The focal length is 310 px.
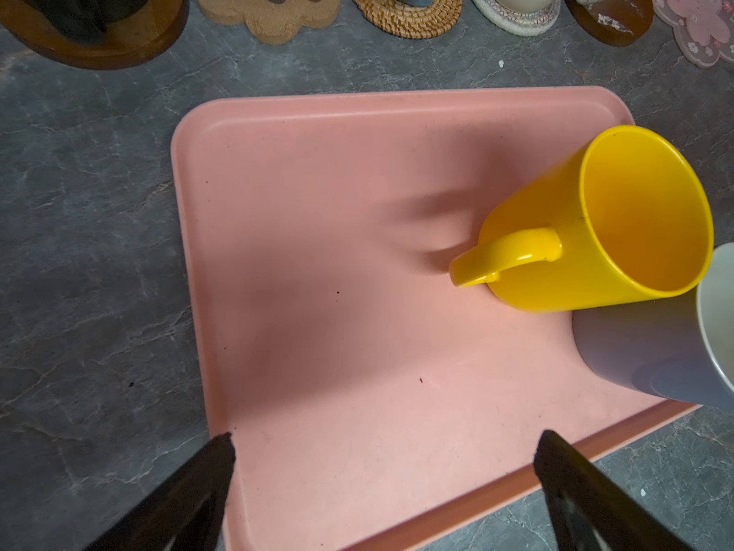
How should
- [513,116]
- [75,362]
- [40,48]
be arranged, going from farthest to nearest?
[513,116] > [40,48] > [75,362]

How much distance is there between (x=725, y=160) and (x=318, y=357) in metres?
0.47

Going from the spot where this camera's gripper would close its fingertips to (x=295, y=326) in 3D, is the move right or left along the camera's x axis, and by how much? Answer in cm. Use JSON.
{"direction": "left", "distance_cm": 4.9}

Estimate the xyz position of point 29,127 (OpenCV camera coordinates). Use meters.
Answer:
(-0.195, -0.080, 0.191)

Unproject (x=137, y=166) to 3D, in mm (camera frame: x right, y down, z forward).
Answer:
(-140, -62, 198)

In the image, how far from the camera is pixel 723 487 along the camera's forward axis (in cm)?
23.7

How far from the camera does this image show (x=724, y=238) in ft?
0.96

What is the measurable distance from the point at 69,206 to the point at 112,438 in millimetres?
123

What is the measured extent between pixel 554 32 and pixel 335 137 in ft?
0.84

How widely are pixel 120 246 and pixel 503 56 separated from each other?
1.081 ft

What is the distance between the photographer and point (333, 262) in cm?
20.7

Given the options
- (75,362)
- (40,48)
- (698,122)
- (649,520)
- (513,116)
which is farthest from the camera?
(698,122)

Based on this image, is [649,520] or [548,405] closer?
[649,520]

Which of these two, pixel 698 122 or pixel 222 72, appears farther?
pixel 698 122

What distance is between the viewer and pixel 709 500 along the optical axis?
23.2 cm

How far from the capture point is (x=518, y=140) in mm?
257

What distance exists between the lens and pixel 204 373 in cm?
17.1

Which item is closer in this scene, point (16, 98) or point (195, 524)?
point (195, 524)

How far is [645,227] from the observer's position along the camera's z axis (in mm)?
171

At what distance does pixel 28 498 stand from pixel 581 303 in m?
0.29

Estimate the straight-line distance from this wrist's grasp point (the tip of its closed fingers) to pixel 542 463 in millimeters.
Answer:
47

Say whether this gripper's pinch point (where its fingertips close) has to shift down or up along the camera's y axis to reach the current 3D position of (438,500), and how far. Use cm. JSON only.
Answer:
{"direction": "down", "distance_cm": 8.0}

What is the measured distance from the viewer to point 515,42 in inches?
11.09

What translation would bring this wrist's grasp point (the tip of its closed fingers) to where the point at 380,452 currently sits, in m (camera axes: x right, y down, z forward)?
(0.004, 0.050, 0.096)

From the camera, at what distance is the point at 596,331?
21.2 centimetres

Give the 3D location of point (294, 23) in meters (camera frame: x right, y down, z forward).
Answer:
(-0.053, -0.174, 0.232)

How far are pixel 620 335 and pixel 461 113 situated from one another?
0.19 metres
